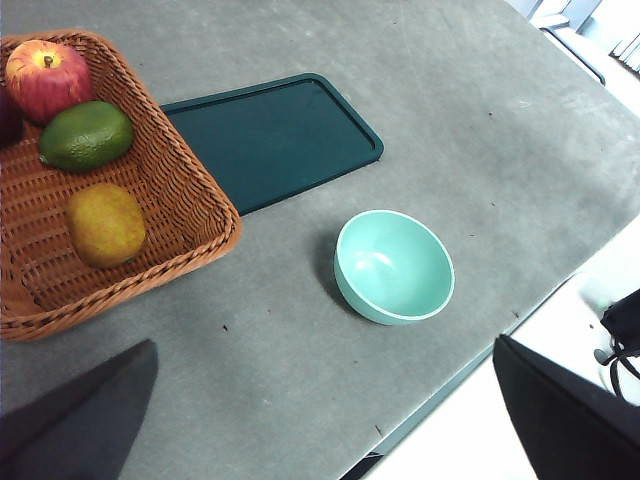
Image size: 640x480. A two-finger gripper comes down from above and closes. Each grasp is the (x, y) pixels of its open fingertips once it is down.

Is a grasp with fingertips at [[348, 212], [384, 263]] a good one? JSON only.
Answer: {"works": true}

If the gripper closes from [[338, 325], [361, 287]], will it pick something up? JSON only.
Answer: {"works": true}

